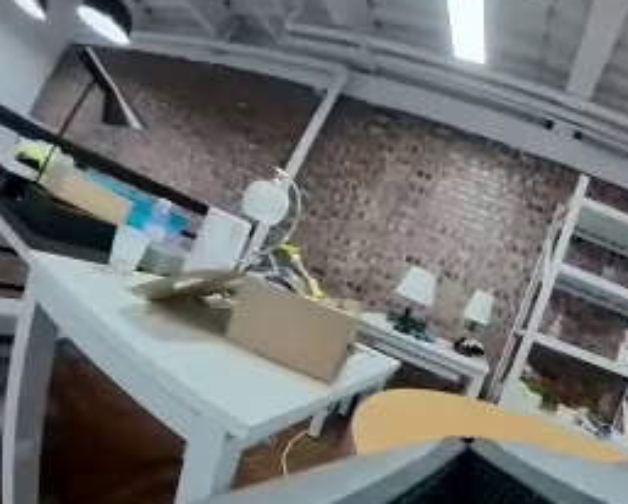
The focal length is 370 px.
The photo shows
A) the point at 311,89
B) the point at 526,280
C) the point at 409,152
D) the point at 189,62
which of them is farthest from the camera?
the point at 189,62

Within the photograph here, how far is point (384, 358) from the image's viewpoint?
108.4 cm

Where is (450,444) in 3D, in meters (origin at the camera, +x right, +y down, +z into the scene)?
(0.036, 0.056, 0.094)

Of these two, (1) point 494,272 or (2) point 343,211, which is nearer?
(1) point 494,272

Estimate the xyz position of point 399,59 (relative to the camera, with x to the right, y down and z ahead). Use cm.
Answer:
(56.0, -145.8, 257.1)

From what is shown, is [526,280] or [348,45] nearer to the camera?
[526,280]

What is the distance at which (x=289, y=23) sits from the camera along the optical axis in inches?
113.80

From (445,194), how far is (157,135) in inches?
120.09

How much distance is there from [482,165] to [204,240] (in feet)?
6.918

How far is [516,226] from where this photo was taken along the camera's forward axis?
7.657 feet

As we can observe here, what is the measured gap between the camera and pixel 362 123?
301.1cm

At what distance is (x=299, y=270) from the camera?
2.728 feet

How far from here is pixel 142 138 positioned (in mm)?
4047

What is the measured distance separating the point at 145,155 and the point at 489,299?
3689mm

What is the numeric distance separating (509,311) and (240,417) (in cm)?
230.3

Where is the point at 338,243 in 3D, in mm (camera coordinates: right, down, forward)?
(182, -66, 2884)

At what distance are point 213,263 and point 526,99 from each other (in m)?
2.213

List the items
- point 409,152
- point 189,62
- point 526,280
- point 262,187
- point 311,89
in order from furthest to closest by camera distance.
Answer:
point 189,62
point 311,89
point 409,152
point 526,280
point 262,187

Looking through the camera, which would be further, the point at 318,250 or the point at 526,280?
the point at 318,250

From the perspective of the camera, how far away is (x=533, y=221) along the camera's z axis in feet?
7.496

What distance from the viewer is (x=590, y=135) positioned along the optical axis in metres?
2.027

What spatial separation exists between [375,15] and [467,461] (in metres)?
3.414

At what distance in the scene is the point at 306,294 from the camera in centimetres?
80.3
